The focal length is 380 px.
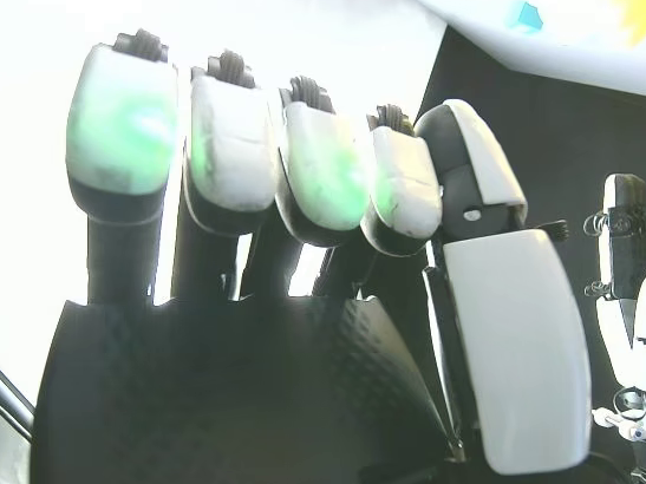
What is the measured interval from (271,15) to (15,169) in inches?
12.26

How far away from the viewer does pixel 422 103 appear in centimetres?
64.0

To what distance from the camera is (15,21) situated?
0.31 m

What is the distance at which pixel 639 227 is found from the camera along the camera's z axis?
1.020 ft

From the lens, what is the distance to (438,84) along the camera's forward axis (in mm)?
656

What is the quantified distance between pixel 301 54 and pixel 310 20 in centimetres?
4.2

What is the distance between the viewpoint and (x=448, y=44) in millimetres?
641

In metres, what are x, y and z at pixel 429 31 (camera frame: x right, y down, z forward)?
(0.168, -0.334, 0.601)

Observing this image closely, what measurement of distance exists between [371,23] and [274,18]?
15.8 cm

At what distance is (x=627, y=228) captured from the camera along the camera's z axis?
12.30 inches

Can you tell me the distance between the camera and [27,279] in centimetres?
36.2

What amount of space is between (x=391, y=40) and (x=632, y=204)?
40.3 cm

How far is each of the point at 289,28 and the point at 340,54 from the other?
85 millimetres

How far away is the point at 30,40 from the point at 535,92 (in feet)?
2.53

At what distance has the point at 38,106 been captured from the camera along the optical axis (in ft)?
1.10

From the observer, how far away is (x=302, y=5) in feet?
1.53

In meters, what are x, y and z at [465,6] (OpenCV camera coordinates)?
(0.200, -0.330, 0.529)

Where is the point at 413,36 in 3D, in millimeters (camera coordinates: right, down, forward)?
(140, -318, 587)
